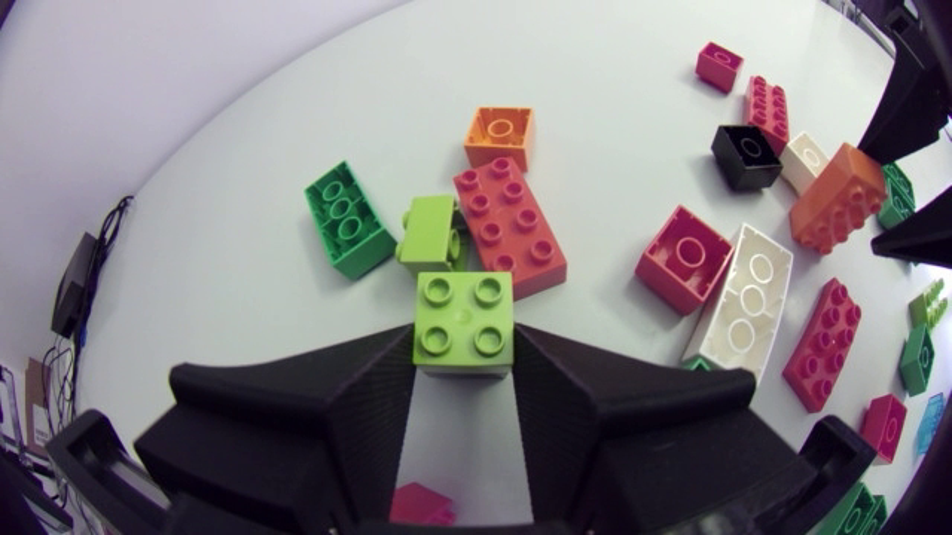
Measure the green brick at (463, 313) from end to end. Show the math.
Actual size ≈ 3.4 cm
Edge pixels: (463, 272), (463, 373)
Apparent size = 373 - 272 = 101 px
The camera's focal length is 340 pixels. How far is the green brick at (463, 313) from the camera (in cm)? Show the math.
Distance from the camera = focal length * actual size / apparent size = 340 * 3.4 / 101 = 11.4 cm
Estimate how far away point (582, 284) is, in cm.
14.0
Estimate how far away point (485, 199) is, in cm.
14.8
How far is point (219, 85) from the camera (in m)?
0.361
